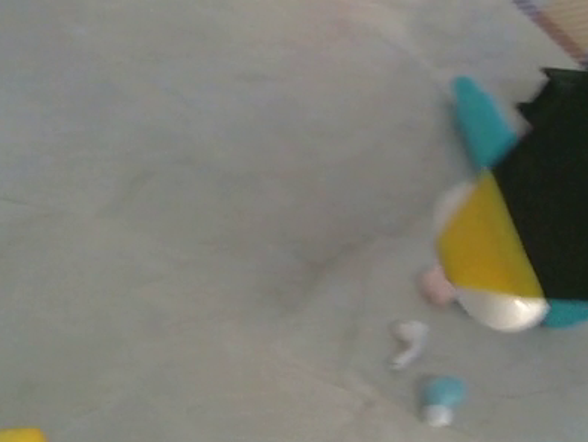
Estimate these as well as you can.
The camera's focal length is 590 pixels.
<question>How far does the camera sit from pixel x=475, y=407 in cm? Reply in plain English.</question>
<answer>Roughly 30.0 centimeters from the viewpoint.</answer>
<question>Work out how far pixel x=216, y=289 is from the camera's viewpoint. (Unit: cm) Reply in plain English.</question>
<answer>Around 30.0 centimeters.</answer>
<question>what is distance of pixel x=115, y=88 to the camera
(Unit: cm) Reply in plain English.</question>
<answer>The depth is 37.4 centimeters.</answer>
